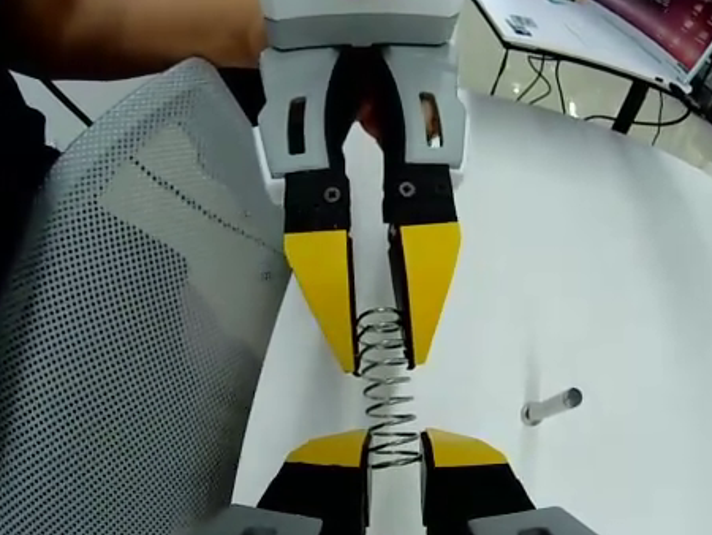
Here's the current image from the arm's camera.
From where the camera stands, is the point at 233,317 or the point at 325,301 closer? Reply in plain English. Between the point at 233,317 and the point at 325,301, the lens is nearest to the point at 325,301.
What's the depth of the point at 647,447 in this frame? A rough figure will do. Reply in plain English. In camera coordinates, the point at 647,447 has a depth of 16 cm.
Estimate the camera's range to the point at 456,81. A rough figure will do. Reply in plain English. The range from the camera to the point at 456,81 is 12 cm.
